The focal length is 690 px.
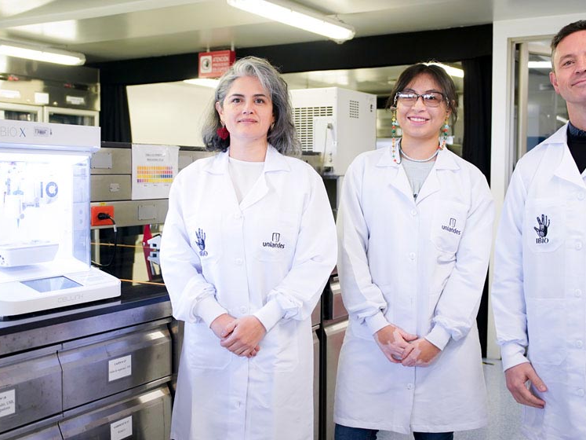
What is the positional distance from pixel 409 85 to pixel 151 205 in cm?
178

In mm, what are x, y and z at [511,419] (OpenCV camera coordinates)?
(1140, 1040, 3640)

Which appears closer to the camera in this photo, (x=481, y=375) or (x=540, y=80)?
(x=481, y=375)

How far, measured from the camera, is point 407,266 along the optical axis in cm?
199

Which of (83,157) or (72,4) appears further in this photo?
(72,4)

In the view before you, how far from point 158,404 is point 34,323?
56 centimetres

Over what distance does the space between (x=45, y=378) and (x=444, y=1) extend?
3770 mm

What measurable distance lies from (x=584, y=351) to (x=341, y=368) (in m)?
0.71

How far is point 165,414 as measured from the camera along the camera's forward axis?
2.12 meters

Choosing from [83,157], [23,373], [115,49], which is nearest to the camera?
[23,373]

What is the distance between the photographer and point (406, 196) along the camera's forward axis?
6.59ft

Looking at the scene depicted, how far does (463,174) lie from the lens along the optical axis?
2.04 metres

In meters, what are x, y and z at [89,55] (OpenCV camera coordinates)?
(-2.11, -1.70, 7.13)

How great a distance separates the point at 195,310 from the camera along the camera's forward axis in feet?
5.94

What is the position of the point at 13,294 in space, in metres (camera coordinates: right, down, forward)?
(-0.71, 0.19, 1.74)

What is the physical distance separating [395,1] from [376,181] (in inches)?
119

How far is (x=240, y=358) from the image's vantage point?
183 cm

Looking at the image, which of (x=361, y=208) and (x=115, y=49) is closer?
(x=361, y=208)

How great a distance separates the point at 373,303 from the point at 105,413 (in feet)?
2.67

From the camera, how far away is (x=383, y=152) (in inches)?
83.6

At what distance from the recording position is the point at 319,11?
505cm

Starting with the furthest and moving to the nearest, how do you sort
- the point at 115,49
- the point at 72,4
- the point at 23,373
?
the point at 115,49
the point at 72,4
the point at 23,373

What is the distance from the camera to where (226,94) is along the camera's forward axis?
1.96 m
